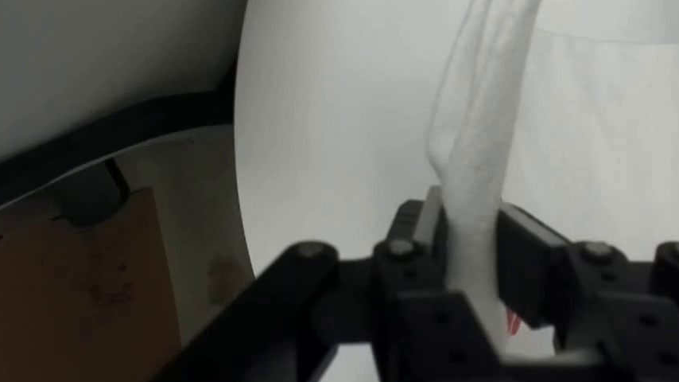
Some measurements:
(1) Could you estimate how far the spot at 189,303 is from the camera? Roughly is fine.
Solution: That's 1502 millimetres.
(2) From this vantage point, how far off is the spot at 358,372? Roughly is fine.
Solution: I'd say 528 millimetres.
(3) Is the spot at 79,303 less than 900 millimetres from the camera?
Solution: No
(4) Is the spot at 137,329 or the spot at 249,358 the nearer one?
Solution: The nearer one is the spot at 249,358.
(5) between the spot at 101,172 and the spot at 62,340 which is further from camera
Solution: My answer is the spot at 62,340.
